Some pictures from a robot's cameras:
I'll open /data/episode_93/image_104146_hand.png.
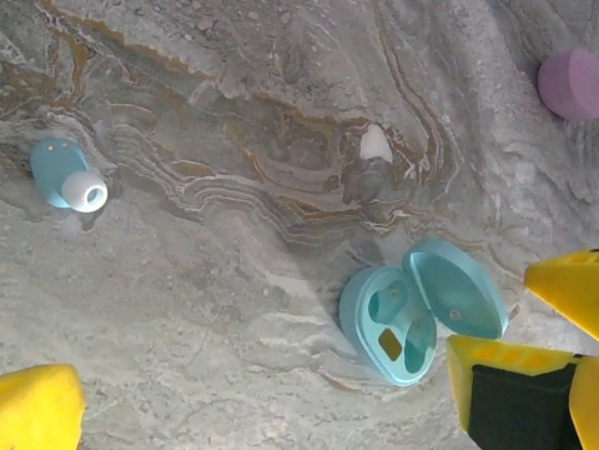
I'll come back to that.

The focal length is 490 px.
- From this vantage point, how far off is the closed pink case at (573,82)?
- It's about 30.0cm away.
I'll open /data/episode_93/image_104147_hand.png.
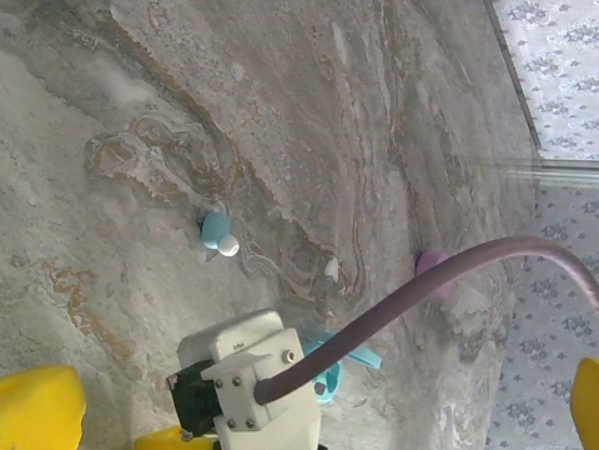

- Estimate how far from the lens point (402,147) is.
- Maybe 47.6cm.
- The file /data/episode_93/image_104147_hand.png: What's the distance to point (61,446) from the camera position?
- Estimated at 9.0cm.
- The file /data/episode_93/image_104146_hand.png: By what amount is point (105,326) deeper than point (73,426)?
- Close to 7.2cm.
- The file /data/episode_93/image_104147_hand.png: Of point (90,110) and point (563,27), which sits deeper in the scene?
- I'd go with point (563,27).
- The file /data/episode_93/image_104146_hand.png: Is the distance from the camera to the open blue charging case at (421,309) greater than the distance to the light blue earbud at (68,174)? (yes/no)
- yes
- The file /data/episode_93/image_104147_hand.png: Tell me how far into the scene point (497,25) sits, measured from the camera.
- Maybe 67.6cm.
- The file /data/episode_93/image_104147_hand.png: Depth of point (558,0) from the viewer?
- Approximately 61.1cm.
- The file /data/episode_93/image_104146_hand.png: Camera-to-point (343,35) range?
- 22.4cm from the camera.
